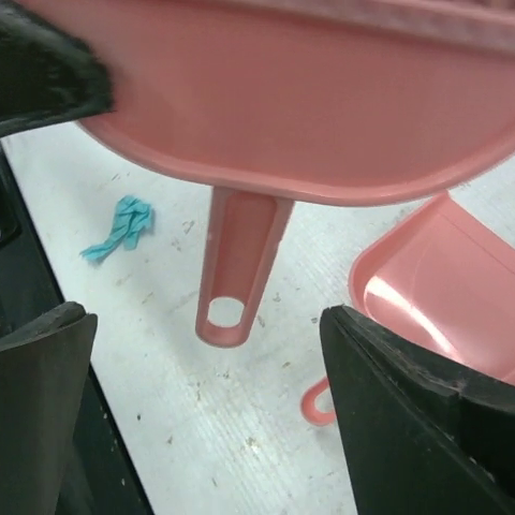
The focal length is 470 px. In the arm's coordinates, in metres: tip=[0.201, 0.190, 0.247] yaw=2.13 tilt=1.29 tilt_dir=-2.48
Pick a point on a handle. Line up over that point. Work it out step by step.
Handle: at (250, 215)
Where the gripper would land: (308, 393)
Offset right in the picture ≈ 0.022 m, ignoring height (the point only appears left of the landing spot because of the viewpoint)
Offset up in the picture ≈ 0.019 m
Picture right, in the arm's axes = (cos(yaw), sin(yaw)) = (cos(2.13), sin(2.13)) = (-0.531, 0.848)
Picture up, in the arm's axes = (-sin(yaw), cos(yaw)) = (-0.848, -0.531)
Move = offset right × picture right + offset up × picture up = 0.022 × (-0.531, 0.848) + 0.019 × (-0.848, -0.531) = (-0.028, 0.009) m
Goal = tip + move = (0.201, 0.190) + (-0.028, 0.009) = (0.173, 0.199) m
Length of the move = √((-0.028)² + 0.009²) = 0.029 m
Lined up before moving (within 0.02 m)? 0.029 ≥ 0.02, so no
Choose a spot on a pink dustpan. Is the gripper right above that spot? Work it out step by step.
Pink dustpan: at (446, 284)
Where the gripper would land: (308, 393)
Offset right in the picture ≈ 0.109 m
Offset up in the picture ≈ 0.078 m
Picture right, in the arm's axes = (cos(yaw), sin(yaw)) = (cos(2.13), sin(2.13)) = (-0.531, 0.848)
Picture up, in the arm's axes = (-sin(yaw), cos(yaw)) = (-0.848, -0.531)
Move = offset right × picture right + offset up × picture up = 0.109 × (-0.531, 0.848) + 0.078 × (-0.848, -0.531) = (-0.124, 0.051) m
Goal = tip + move = (0.201, 0.190) + (-0.124, 0.051) = (0.077, 0.241) m
Length of the move = √((-0.124)² + 0.051²) = 0.134 m
Lined up (within 0.02 m)? 0.134 ≥ 0.02, so no
